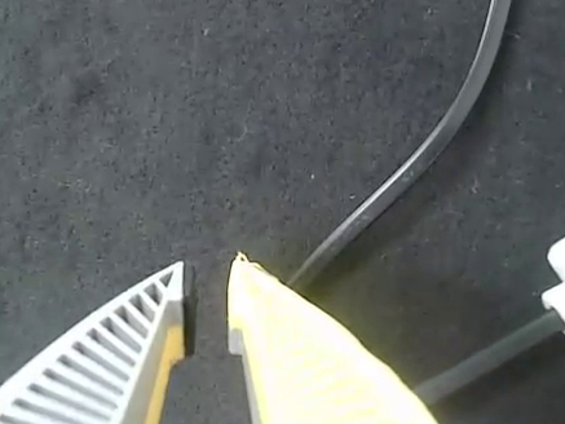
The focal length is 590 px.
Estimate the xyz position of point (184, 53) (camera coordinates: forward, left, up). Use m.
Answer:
(0.174, 0.030, 0.048)

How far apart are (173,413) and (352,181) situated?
0.08 m

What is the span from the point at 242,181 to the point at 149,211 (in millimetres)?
28

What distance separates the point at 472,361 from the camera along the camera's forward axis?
0.15 m

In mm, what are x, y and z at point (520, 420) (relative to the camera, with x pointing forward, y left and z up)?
(147, -55, -48)

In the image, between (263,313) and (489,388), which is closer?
(263,313)

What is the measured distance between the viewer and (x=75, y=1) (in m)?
0.18

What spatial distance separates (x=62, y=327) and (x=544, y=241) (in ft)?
0.42

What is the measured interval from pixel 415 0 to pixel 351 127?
4.2 centimetres

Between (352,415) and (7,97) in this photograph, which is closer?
(352,415)

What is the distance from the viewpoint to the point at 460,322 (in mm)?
152

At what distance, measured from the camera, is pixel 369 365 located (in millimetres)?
98

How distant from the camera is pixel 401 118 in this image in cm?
16.4

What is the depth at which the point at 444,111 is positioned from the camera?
0.535 feet

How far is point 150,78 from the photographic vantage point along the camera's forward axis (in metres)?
0.17

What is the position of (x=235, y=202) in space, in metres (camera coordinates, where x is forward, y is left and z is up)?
(0.163, 0.013, 0.003)

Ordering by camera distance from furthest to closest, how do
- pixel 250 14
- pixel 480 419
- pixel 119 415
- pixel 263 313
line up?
pixel 250 14
pixel 480 419
pixel 263 313
pixel 119 415

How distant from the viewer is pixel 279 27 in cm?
17.3

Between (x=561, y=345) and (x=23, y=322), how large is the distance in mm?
139

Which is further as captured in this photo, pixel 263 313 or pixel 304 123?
pixel 304 123

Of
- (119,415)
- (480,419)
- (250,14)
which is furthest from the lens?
(250,14)

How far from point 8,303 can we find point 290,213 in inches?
3.34

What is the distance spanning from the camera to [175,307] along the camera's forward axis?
112 millimetres
